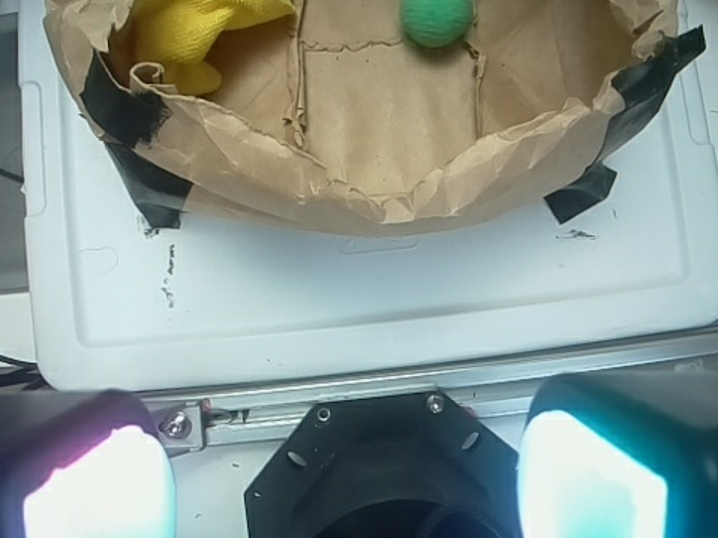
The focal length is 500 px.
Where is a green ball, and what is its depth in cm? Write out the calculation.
Pixel: (436, 8)
Edges: (399, 9), (474, 9)
Size in the image = 474 − 399 = 75 px
True size ≈ 4.4 cm
Distance from the camera = focal length × true size / size in the image = 500 × 4.4 / 75 = 29.3 cm
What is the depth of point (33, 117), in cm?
30.9
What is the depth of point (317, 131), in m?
0.30
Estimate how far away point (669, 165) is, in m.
0.30
